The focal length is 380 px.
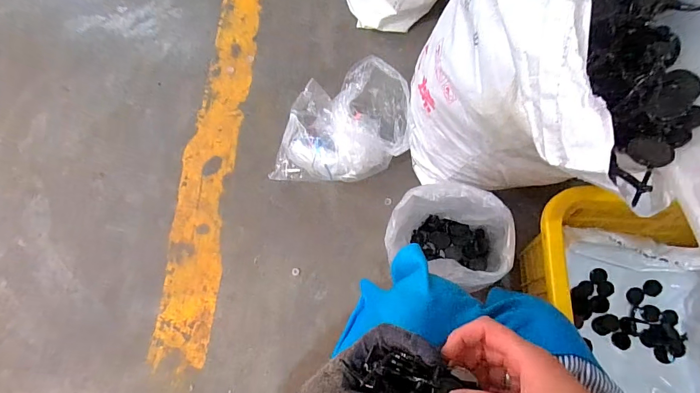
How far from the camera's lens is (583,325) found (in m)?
0.814

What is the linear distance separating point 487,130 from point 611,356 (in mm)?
617

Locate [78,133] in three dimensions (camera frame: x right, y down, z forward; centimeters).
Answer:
(-74.9, -17.4, 104.9)

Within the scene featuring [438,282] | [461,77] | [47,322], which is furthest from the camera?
[47,322]

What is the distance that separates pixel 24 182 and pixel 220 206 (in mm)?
555

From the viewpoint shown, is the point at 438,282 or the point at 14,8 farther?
the point at 14,8

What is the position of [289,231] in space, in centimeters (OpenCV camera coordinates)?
(-15.0, 8.7, 94.0)

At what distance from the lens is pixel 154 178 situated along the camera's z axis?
3.337ft

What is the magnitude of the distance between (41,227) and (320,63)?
2.807 ft

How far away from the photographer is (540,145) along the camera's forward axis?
0.373m

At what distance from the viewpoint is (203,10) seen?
3.830ft

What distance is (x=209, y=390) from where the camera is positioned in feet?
2.707

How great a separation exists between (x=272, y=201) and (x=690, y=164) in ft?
2.620

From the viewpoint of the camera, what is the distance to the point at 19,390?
83.7 cm

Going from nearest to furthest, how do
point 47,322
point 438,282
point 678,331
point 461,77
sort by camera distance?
point 438,282 < point 461,77 < point 678,331 < point 47,322

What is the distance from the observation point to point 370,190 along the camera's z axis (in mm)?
959

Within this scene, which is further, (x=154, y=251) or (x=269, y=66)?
(x=269, y=66)

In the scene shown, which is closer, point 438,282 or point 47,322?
point 438,282

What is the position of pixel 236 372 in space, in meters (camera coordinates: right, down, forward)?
(-0.249, 0.387, 0.835)

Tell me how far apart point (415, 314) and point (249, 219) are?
0.615 m

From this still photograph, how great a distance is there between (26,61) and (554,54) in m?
1.389

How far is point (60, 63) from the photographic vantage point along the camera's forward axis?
3.607 ft

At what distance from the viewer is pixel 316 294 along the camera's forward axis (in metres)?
0.880
